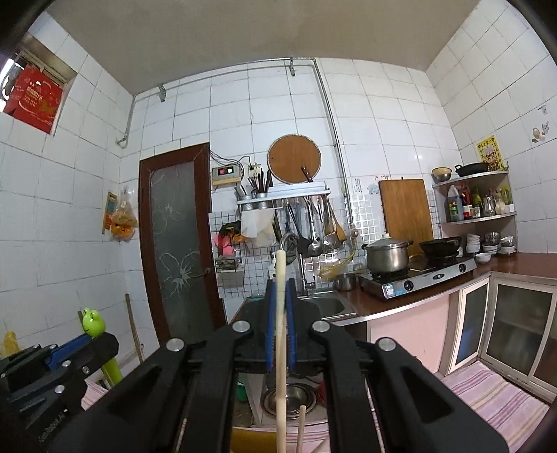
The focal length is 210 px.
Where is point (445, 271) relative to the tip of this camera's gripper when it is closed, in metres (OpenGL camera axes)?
(0.888, -0.196, -0.754)

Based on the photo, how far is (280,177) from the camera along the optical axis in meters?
1.413

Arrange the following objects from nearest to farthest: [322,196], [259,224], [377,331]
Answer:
[377,331]
[259,224]
[322,196]

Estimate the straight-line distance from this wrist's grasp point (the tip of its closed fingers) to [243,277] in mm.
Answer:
1316

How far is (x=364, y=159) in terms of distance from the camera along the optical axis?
1.432m

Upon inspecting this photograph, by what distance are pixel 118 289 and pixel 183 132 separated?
136.7 centimetres

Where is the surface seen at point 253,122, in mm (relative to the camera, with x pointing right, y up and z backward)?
(-191, 795, -1461)

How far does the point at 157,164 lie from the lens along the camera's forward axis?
1.466 m

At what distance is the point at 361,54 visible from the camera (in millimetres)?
1407

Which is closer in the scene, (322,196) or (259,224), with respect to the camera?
(259,224)

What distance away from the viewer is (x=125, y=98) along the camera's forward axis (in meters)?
1.370

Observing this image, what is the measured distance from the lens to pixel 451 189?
1248mm

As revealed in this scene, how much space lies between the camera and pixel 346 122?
4.765 ft

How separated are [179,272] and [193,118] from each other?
1210 mm

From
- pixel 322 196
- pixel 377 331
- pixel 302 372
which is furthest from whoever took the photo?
pixel 322 196

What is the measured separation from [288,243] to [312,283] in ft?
1.012

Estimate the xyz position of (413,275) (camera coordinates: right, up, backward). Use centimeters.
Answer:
(68.7, -24.1, -93.2)

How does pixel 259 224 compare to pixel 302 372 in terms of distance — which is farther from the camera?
pixel 259 224

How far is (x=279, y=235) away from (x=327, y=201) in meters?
0.380

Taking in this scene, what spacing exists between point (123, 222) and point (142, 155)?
0.587 metres

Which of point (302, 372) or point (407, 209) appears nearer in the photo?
point (302, 372)

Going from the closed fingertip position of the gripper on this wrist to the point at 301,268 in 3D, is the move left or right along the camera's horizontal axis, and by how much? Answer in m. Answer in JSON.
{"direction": "right", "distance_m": 0.135}

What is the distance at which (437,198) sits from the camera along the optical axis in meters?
1.398

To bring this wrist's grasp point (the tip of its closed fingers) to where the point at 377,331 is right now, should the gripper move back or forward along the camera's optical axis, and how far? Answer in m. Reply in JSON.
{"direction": "forward", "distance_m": 0.695}

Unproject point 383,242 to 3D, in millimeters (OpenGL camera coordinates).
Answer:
(543, -74, -1033)

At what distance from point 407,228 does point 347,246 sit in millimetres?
500

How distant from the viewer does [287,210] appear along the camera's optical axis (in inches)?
53.28
